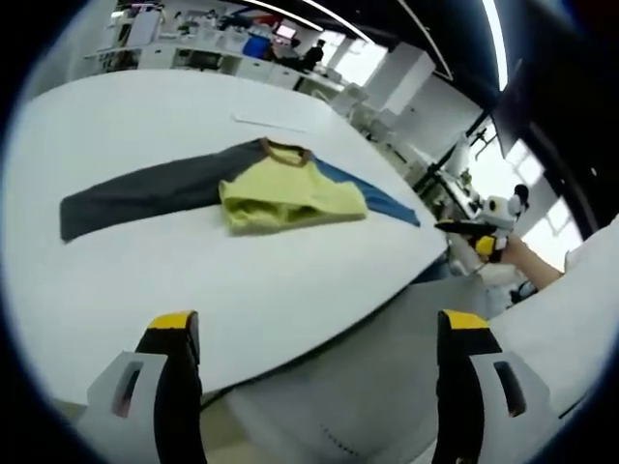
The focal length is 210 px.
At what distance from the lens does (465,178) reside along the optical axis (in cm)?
272.1

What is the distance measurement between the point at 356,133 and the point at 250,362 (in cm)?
109.3

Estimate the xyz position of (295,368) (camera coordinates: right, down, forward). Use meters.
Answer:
(-0.027, 0.173, 0.206)

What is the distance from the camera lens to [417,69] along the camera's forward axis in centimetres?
293.3

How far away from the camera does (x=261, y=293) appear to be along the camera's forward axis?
24.9 centimetres

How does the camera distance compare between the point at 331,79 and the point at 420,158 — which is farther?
the point at 331,79

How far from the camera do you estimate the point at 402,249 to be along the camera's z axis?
49.4 centimetres

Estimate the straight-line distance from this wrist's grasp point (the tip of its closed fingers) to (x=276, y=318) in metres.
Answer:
0.14

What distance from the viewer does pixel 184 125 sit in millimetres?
377

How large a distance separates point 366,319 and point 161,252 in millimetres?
323

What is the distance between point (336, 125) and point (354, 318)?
91.7 centimetres

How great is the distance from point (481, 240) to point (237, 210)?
0.47 m

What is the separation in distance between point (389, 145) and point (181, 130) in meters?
5.10

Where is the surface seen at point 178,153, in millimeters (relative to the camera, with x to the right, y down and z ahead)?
(-274, -146, 317)

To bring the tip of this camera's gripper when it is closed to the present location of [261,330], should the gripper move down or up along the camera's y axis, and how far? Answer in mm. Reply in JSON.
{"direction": "down", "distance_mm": 73}

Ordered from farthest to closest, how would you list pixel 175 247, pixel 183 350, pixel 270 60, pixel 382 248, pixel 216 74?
pixel 270 60 > pixel 216 74 > pixel 382 248 > pixel 175 247 > pixel 183 350

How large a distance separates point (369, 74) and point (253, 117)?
520.7 centimetres

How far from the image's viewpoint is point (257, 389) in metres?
0.17

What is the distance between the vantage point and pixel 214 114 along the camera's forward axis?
1.534 feet

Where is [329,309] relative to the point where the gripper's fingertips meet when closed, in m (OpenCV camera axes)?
(0.020, 0.070, 0.159)

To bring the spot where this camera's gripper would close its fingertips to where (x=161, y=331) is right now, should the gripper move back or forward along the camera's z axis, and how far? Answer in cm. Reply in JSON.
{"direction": "back", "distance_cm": 5.8}

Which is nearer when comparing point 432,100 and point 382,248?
point 382,248

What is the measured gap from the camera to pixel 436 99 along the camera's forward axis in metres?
3.55

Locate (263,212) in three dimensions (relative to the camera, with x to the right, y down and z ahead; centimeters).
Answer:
(-8.2, -2.3, 30.4)

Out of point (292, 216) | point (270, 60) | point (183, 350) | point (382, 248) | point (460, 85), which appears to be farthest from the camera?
point (460, 85)

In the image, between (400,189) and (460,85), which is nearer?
(400,189)

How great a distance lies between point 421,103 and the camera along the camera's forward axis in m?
3.85
